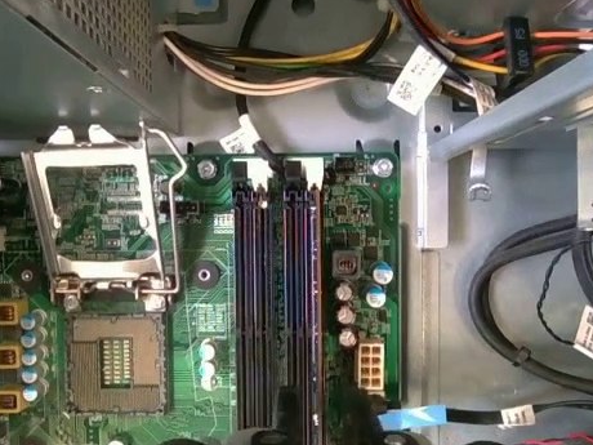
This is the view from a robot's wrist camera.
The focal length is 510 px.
> Pushing it away from the image centre, which direction does the open processor socket go: right or left?
left
> If this photo were mirrored horizontally, which would appear on the left, the ram or the open processor socket?
the ram
